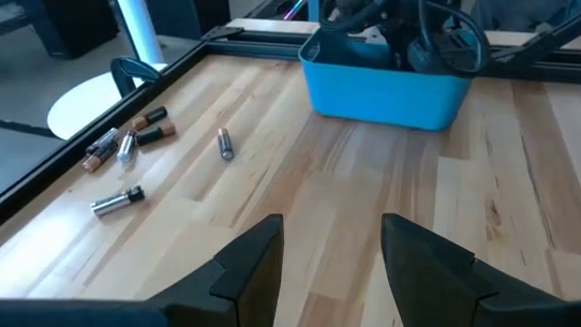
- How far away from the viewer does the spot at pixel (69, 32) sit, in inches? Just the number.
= 120.6
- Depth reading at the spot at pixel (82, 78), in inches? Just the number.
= 110.5
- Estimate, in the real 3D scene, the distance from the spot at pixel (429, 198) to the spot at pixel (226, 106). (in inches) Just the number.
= 12.0
